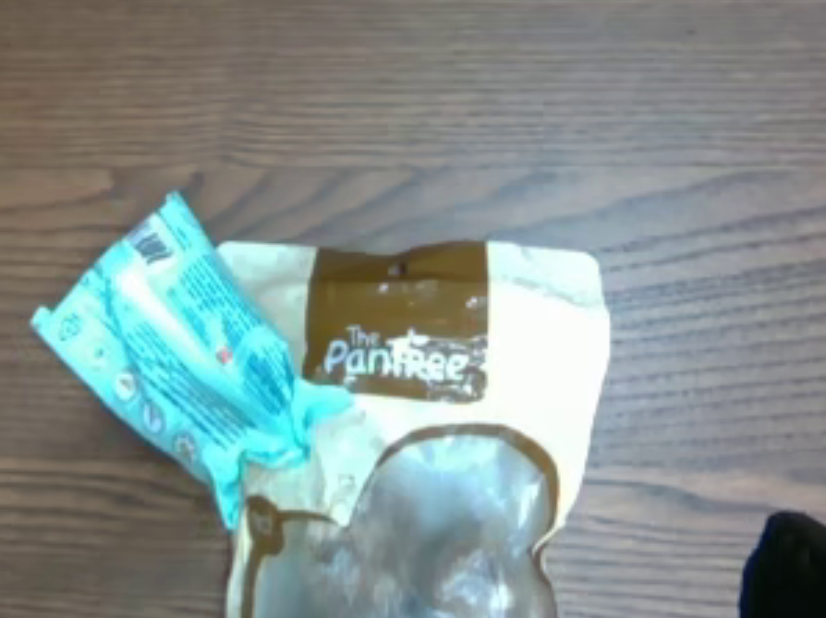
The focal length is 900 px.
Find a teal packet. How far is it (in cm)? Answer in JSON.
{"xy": [156, 333], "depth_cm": 33.4}
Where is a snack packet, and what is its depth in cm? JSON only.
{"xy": [392, 597], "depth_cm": 31.6}
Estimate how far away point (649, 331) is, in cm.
35.6
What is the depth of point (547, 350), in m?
0.33
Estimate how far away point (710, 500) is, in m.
0.34
